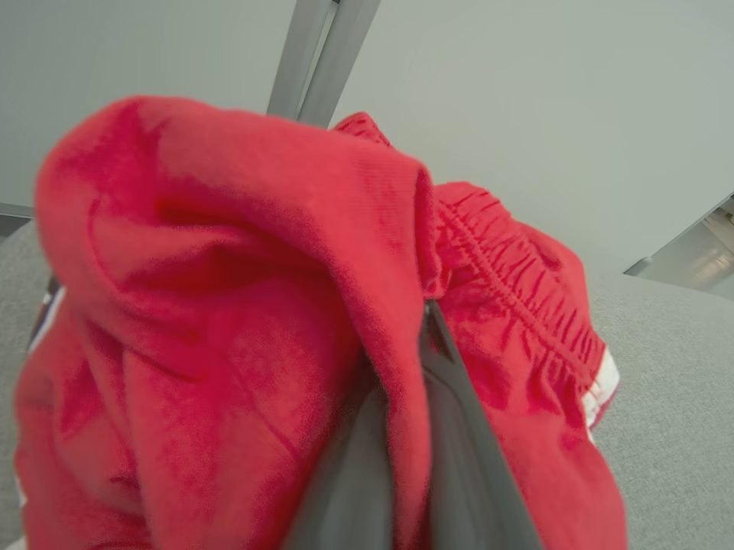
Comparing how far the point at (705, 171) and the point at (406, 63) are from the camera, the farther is the point at (705, 171).
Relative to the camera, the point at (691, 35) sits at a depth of 47 centimeters.
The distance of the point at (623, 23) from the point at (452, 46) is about 24 centimeters.
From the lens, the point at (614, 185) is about 68 centimeters away.
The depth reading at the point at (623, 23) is 45 centimeters.
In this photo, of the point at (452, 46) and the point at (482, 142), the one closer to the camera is the point at (452, 46).
